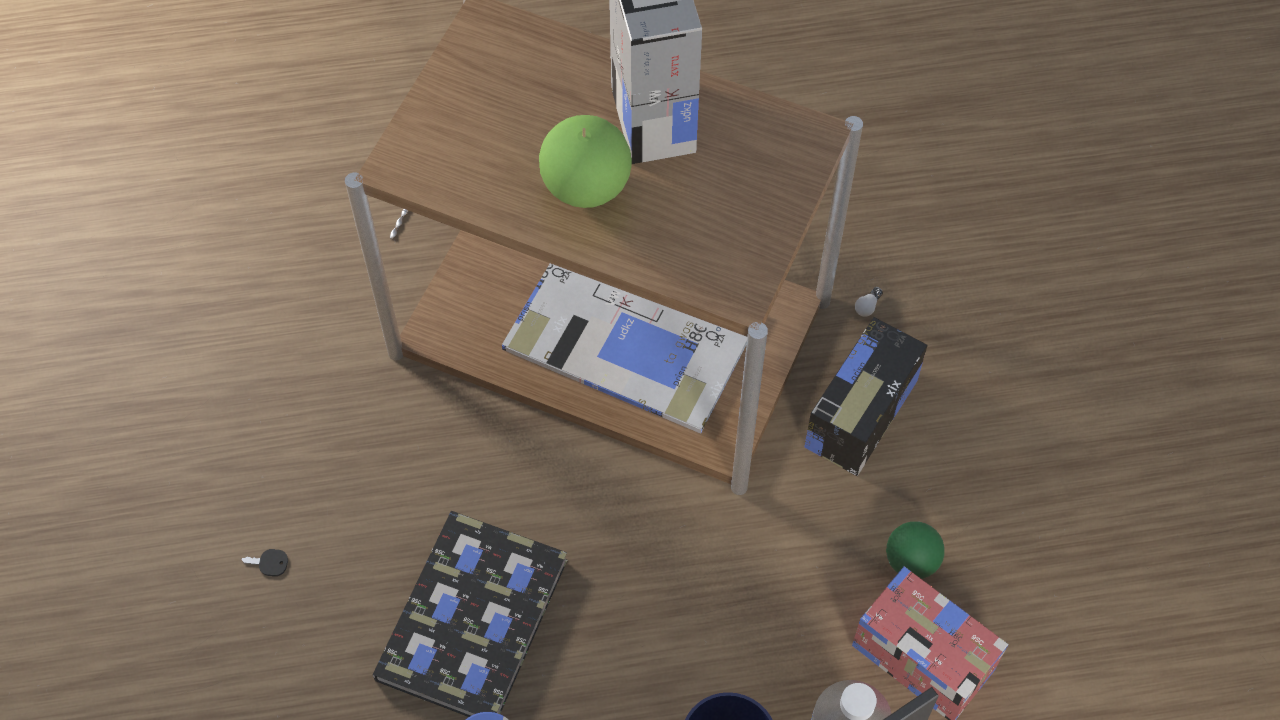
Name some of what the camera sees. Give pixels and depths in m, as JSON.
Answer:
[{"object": "book", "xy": [626, 346], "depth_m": 1.855}, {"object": "bulb", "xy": [868, 302], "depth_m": 1.888}]

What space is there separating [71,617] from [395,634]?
0.322m

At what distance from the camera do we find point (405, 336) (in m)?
1.871

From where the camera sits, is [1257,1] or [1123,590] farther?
[1257,1]

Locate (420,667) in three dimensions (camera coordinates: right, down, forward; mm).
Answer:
(-209, 293, 1693)

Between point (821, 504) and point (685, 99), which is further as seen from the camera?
point (821, 504)

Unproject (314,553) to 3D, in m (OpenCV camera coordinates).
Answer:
(-0.324, 0.193, 1.771)

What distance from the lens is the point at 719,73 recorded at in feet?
6.766

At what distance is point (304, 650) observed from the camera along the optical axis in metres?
1.722

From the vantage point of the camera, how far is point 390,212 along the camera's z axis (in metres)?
1.968

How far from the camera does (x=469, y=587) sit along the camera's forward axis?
5.684 ft

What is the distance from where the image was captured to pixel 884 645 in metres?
1.666

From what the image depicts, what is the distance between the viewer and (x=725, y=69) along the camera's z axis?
2.065 meters

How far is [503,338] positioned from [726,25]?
19.67 inches

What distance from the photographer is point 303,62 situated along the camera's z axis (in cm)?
206.9

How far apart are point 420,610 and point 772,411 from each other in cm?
41.5

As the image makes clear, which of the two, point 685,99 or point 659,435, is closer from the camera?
point 685,99

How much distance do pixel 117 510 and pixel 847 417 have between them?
2.424 ft
